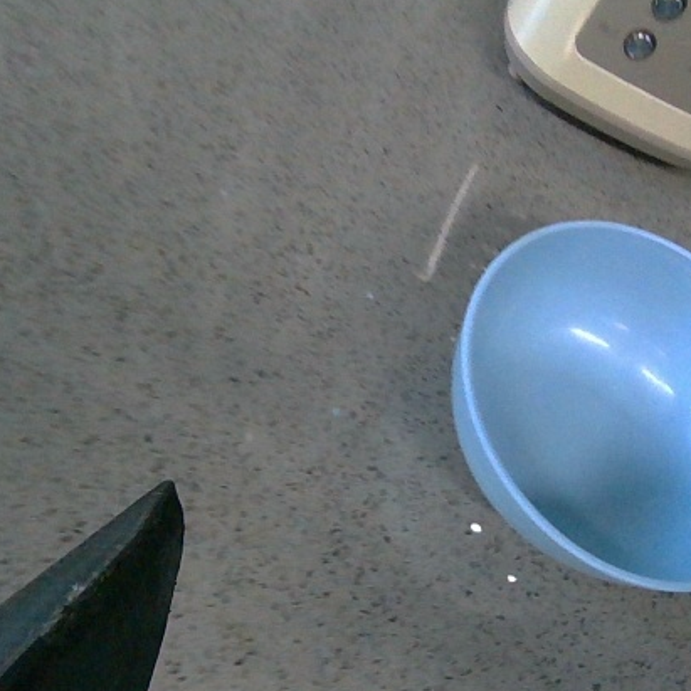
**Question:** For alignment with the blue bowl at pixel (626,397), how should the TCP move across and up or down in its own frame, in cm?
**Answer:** right: 8.9, down: 8.3

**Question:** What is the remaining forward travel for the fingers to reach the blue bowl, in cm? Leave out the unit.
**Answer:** 15.9

